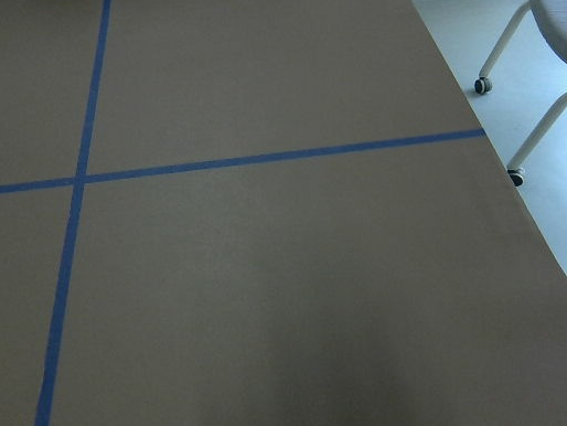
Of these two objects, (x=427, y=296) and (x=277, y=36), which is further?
(x=277, y=36)

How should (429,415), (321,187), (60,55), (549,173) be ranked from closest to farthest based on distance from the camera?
1. (429,415)
2. (321,187)
3. (60,55)
4. (549,173)

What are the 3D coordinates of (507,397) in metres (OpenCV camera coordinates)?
(0.154, 0.127, 0.351)

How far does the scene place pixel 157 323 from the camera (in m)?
0.393

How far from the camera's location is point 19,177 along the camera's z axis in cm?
49.1

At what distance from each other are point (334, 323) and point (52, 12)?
56.5 centimetres

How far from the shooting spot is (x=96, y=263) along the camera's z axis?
1.405 feet

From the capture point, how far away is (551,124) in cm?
138.8

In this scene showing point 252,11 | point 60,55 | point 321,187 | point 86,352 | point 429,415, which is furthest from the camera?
point 252,11

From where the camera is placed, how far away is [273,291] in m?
0.407

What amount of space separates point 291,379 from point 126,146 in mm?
289

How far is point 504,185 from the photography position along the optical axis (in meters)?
0.465

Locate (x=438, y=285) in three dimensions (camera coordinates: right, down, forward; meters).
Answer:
(0.123, 0.057, 0.406)

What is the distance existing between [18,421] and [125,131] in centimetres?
28.7

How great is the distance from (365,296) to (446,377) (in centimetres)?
8.3

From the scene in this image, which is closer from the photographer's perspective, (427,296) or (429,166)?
(427,296)

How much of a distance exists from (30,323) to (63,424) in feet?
0.288

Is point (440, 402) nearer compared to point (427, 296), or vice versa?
point (440, 402)

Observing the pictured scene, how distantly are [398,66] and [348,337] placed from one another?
12.96 inches

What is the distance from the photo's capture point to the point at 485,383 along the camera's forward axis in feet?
1.174

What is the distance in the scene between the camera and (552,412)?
0.345 metres

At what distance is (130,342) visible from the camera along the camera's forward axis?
1.260 ft

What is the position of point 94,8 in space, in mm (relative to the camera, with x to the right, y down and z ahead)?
(-251, -272, 673)
